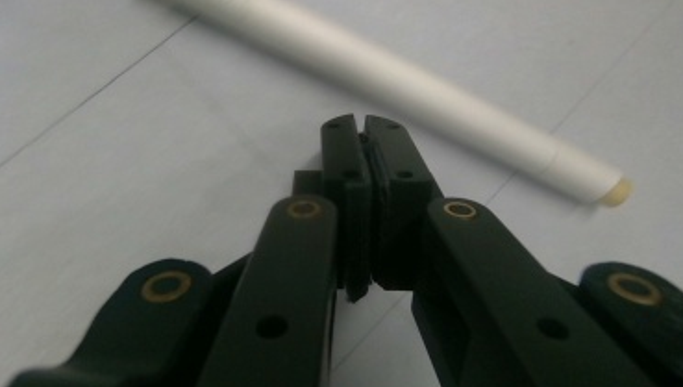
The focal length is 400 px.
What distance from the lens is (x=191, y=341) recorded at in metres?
0.05

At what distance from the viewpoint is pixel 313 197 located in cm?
8.0

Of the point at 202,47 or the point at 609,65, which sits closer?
the point at 202,47

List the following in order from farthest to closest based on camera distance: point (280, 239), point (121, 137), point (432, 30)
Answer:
point (432, 30) > point (121, 137) > point (280, 239)

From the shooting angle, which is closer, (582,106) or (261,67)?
(261,67)

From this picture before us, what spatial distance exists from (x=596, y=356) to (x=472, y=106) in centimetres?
7.7

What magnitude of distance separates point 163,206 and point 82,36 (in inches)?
1.81

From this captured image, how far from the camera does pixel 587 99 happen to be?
0.427ft

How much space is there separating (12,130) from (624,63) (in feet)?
0.59

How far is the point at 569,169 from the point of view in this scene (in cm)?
11.8

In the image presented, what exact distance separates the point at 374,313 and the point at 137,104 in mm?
82

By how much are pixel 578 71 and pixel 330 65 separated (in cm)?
8.3

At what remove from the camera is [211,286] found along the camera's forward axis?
0.06 metres

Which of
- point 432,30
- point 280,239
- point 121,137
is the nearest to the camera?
point 280,239

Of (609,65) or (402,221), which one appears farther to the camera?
(609,65)

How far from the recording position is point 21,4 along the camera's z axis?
0.09 metres

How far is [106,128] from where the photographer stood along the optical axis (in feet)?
0.32

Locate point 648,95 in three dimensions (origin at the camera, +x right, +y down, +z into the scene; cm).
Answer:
(10.3, -3.3, 13.6)

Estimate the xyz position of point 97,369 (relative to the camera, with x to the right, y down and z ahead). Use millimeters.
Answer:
(-29, 21, 46)

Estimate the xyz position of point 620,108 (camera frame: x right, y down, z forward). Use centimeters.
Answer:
(9.2, -2.8, 13.3)

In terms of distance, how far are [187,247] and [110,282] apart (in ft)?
0.06

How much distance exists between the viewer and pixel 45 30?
0.09 meters

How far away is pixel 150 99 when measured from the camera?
99mm
